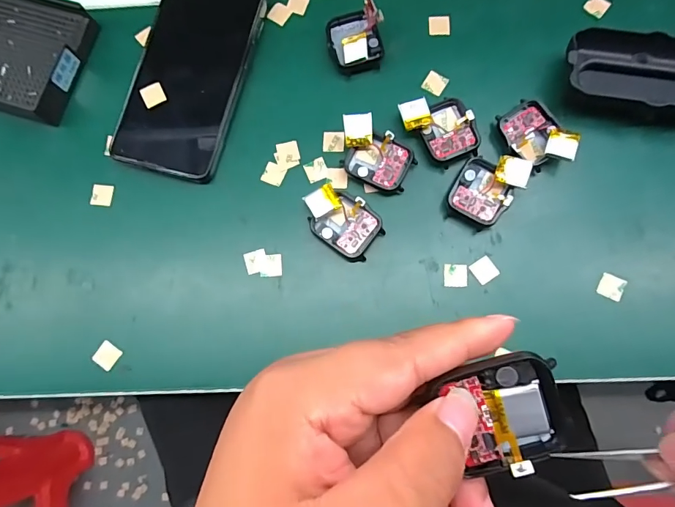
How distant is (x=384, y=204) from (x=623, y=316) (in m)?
0.177

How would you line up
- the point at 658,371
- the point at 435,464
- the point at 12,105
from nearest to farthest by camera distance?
the point at 435,464 → the point at 658,371 → the point at 12,105

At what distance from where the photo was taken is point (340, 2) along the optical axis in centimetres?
33.8

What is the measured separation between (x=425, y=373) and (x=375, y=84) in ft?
0.804

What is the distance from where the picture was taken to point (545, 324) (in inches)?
11.24

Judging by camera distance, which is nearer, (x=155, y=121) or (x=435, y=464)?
(x=435, y=464)

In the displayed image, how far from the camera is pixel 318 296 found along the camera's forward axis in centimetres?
29.7

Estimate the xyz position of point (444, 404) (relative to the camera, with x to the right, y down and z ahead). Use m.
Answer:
(0.035, 0.049, 0.140)

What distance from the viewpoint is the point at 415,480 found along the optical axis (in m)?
0.117

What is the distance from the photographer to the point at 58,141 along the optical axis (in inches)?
12.76

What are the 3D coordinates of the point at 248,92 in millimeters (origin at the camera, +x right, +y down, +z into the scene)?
(-66, -119, 317)

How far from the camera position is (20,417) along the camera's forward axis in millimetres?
1001

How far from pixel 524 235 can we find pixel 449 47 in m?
0.153

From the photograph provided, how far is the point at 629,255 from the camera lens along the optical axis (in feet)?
0.956

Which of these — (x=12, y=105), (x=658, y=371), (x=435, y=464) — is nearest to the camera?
(x=435, y=464)

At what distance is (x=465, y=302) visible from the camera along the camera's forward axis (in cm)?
28.9

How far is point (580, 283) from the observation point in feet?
0.947

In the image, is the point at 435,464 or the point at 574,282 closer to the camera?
the point at 435,464

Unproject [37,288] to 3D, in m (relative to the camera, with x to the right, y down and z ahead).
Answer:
(-0.215, 0.025, 0.306)

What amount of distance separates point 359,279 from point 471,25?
214 mm

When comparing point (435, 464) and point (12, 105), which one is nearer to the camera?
point (435, 464)

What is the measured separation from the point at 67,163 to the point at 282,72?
0.175m

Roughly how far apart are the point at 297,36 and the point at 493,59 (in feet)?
0.495
